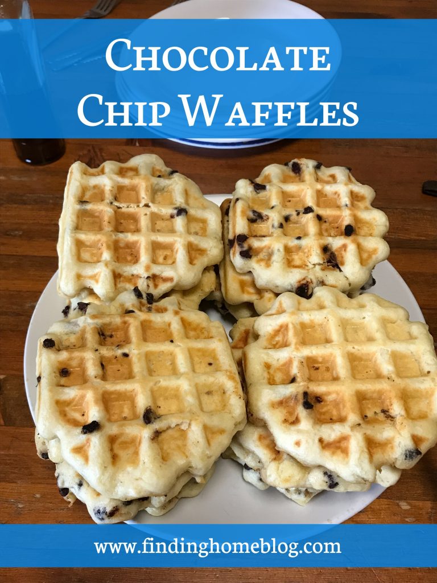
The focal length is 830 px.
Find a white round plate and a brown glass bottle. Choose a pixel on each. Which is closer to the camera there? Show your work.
White round plate: at (227, 473), depth ≈ 54.6 cm
Brown glass bottle: at (39, 150), depth ≈ 78.4 cm
Compare the depths: 54.6 < 78.4
Answer: white round plate
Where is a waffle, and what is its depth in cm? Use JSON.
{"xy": [137, 395], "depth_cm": 51.3}
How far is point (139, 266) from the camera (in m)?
0.571
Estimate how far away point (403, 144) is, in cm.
82.2
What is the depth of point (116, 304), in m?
0.554
